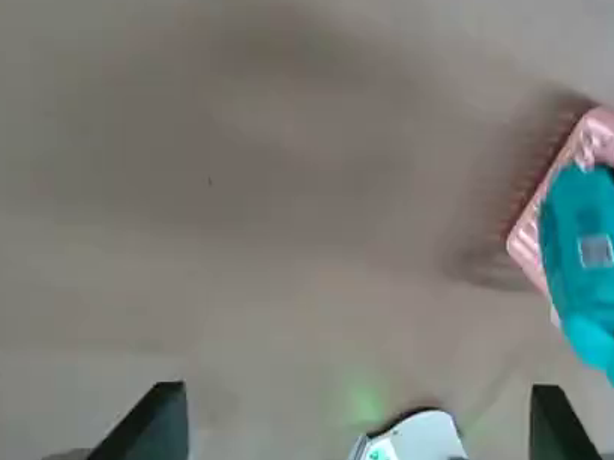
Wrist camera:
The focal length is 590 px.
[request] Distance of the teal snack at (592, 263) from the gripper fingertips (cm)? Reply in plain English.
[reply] The fingertips are 28.5 centimeters from the teal snack at (592, 263).
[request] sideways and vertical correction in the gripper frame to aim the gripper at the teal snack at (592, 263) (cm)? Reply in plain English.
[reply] To line the gripper up with the teal snack at (592, 263) in its own frame, it should move 14.1 centimeters right and 2.2 centimeters down.
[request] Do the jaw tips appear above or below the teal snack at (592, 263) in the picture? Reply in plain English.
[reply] The jaw tips appear below the teal snack at (592, 263) in the picture.
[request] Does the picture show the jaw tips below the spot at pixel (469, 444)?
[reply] No.
